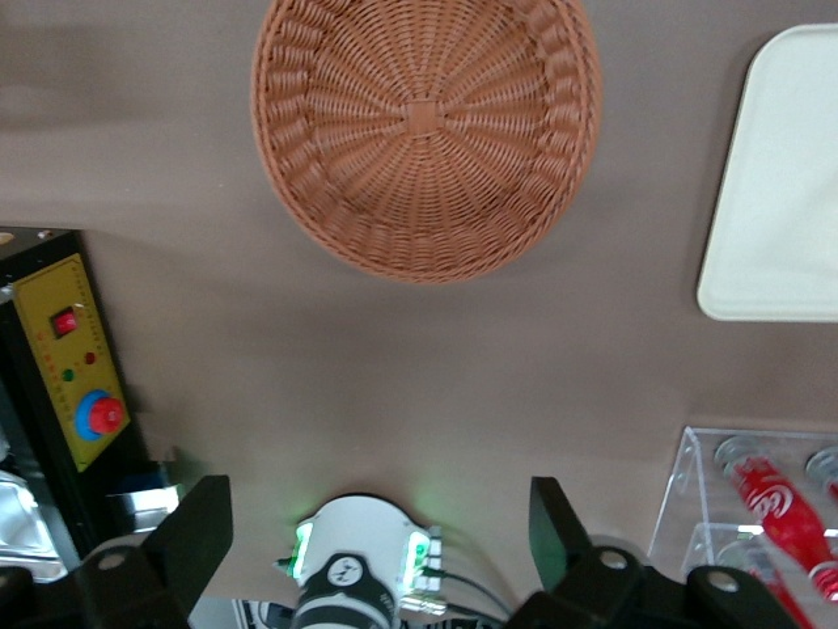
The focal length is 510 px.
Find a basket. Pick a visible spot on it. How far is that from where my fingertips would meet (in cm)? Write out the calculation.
Where the fingertips would meet: at (384, 484), depth ≈ 16.3 cm
Basket: at (426, 127), depth ≈ 46.5 cm
Ahead = object depth - fingertip depth = 46.5 - 16.3 = 30.2 cm
Right of the fingertips ≈ 1.5 cm
Down from the fingertips ≈ -23.0 cm
Distance = sqrt(ahead^2 + right^2 + down^2) = sqrt(30.2^2 + 1.5^2 + (-23.0)^2) = 38.0 cm
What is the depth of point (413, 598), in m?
0.773
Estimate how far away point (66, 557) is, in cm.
61.3
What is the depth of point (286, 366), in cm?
61.5
